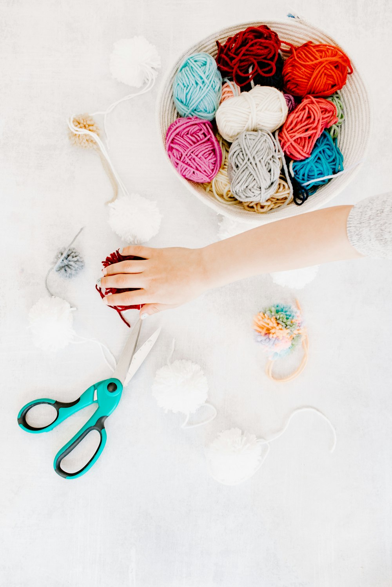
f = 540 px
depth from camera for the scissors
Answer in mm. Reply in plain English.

The scene depth at the scissors is 674 millimeters.

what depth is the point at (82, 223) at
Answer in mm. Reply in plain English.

Relative to the camera, the point at (82, 223) sits at a depth of 701 millimeters.

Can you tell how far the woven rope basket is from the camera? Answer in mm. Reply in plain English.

The z-distance from the camera to the woven rope basket is 629 millimeters.

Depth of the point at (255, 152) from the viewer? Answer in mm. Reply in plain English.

The distance from the camera to the point at (255, 152) is 591 millimeters.

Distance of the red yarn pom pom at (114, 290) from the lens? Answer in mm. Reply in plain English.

From the lens, the red yarn pom pom at (114, 290) is about 621 millimeters away.

